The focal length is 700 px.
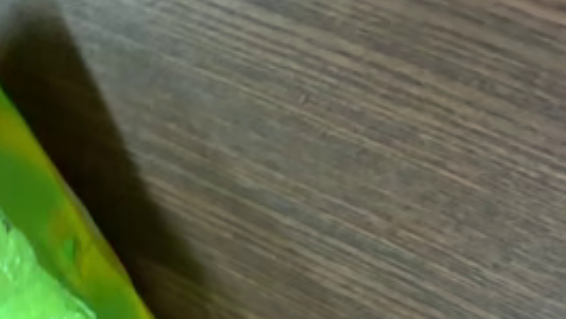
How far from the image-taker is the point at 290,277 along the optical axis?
15.8 centimetres

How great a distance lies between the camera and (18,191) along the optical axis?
0.134m

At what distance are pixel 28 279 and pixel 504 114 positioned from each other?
97 millimetres

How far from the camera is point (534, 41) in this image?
0.446 ft

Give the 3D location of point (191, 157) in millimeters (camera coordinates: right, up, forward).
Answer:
(-21, 0, 156)

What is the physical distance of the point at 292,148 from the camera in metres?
0.151

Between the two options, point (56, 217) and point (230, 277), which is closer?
point (56, 217)

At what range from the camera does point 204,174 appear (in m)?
0.157

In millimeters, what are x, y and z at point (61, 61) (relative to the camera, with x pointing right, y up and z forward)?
(-52, 23, 158)

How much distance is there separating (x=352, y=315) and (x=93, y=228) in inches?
2.35

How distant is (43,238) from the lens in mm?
135

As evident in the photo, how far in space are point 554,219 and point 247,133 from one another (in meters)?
0.061

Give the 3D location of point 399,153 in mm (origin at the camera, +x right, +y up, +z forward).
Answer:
(22, 1, 146)

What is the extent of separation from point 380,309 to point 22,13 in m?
0.106

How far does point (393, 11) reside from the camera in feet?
0.459

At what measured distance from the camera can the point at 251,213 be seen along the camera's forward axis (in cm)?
15.6

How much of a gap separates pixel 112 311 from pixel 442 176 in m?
0.071

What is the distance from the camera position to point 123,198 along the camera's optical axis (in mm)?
163

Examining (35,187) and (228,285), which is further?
(228,285)

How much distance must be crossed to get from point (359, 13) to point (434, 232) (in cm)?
4.6

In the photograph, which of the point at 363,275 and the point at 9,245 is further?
the point at 363,275
